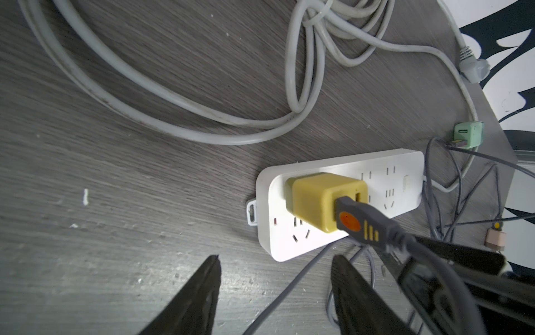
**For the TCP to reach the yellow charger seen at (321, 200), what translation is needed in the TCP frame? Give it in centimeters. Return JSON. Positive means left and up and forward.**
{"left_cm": -3.0, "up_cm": 1.6, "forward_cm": 3.0}

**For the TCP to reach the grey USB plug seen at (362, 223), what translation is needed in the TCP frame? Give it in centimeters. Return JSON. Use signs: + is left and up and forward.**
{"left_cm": -4.9, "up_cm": 1.4, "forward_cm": 1.4}

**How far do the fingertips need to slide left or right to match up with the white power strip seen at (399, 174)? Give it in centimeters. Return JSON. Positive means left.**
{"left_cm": -15.2}

